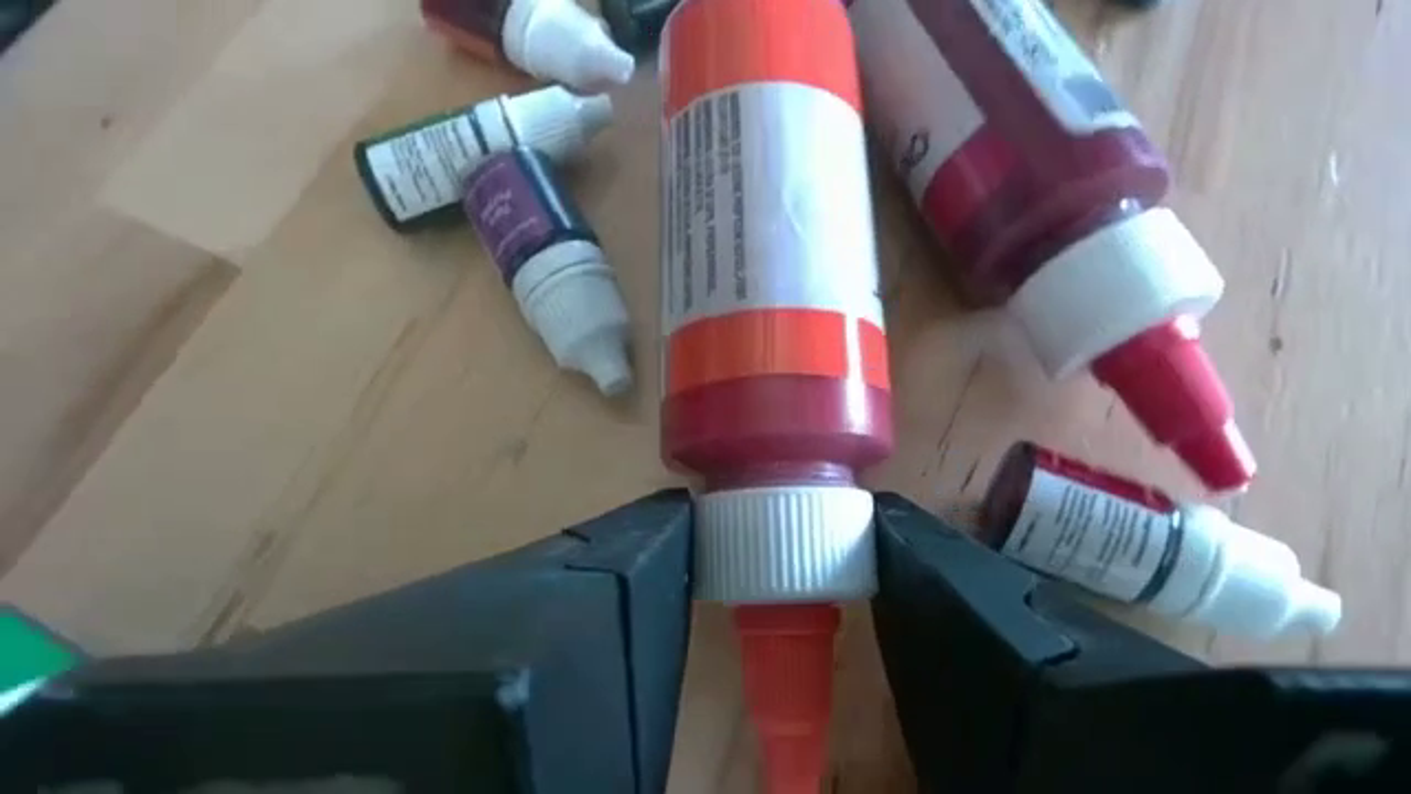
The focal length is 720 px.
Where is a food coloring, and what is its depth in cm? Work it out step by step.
Position in the image: (770, 243)
Opposite edges: (664, 397), (891, 396)
Size in the image = √((891 - 664)² + (397 - 396)²) = 227 px
Actual size ≈ 3.2 cm
Distance = focal length · actual size / size in the image = 720 · 3.2 / 227 = 10.1 cm
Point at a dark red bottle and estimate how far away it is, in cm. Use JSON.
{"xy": [1037, 153], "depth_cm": 10.8}
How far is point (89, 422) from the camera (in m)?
0.13
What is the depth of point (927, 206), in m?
0.12
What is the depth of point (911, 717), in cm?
8.5
